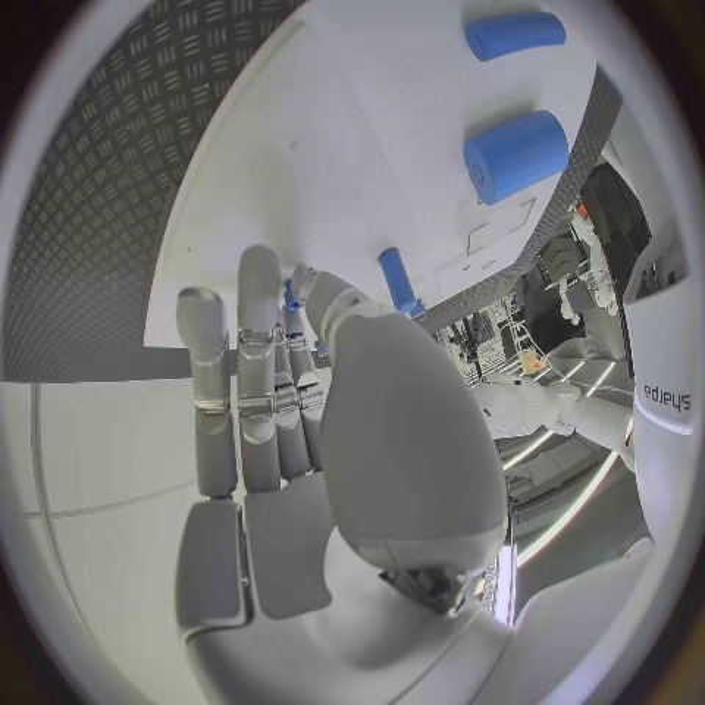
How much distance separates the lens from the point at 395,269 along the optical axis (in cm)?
13.4

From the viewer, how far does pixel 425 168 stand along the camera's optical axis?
0.307ft

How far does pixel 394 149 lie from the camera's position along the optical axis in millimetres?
80

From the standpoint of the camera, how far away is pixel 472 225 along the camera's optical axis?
0.415 ft

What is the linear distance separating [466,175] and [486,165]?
41 mm

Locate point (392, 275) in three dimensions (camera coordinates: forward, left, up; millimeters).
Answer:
(134, -33, 43)

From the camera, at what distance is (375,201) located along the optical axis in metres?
0.109

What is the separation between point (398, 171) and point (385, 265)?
5.5 cm

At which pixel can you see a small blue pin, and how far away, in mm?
(400, 278), 132 mm

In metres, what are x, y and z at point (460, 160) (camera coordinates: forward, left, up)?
(0.091, -0.072, 0.097)

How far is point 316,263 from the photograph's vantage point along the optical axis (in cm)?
14.2

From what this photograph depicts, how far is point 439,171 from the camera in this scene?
9.7 centimetres

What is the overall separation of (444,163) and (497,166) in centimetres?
3.4

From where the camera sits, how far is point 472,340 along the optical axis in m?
0.764

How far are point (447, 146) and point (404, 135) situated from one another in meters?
0.032
